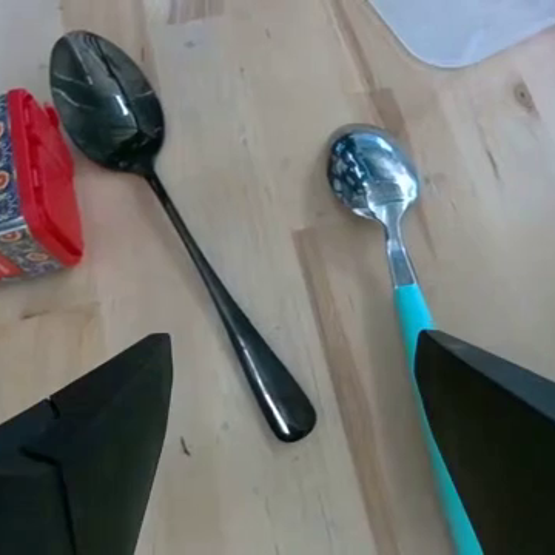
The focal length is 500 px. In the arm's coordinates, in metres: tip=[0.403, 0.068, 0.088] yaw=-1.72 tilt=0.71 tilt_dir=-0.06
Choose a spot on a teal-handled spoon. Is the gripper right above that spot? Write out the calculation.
Teal-handled spoon: at (372, 168)
Spot straight below the gripper: (303, 403)
Error right in the image ≈ 0.033 m
Error up in the image ≈ 0.100 m
Image right, in the arm's axes = (cos(yaw), sin(yaw)) = (cos(-1.72), sin(-1.72)) = (-0.149, -0.989)
Image up, in the arm's axes = (-sin(yaw), cos(yaw)) = (0.989, -0.149)
Move = error right · image right + error up · image up = 0.033 · (-0.149, -0.989) + 0.100 · (0.989, -0.149) = (0.094, -0.048) m
Target = tip + move = (0.403, 0.068) + (0.094, -0.048) = (0.497, 0.020) m
Distance to move = √(0.094² + (-0.048)²) = 0.106 m
Lined up (within 0.02 m)? 0.106 ≥ 0.02, so no
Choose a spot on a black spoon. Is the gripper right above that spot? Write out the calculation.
Black spoon: at (108, 105)
Spot straight below the gripper: (303, 403)
Error right in the image ≈ -0.080 m
Error up in the image ≈ 0.124 m
Image right, in the arm's axes = (cos(yaw), sin(yaw)) = (cos(-1.72), sin(-1.72)) = (-0.149, -0.989)
Image up, in the arm's axes = (-sin(yaw), cos(yaw)) = (0.989, -0.149)
Move = error right · image right + error up · image up = -0.080 · (-0.149, -0.989) + 0.124 · (0.989, -0.149) = (0.135, 0.061) m
Target = tip + move = (0.403, 0.068) + (0.135, 0.061) = (0.538, 0.129) m
Distance to move = √(0.135² + 0.061²) = 0.148 m
Lined up (within 0.02 m)? 0.148 ≥ 0.02, so no
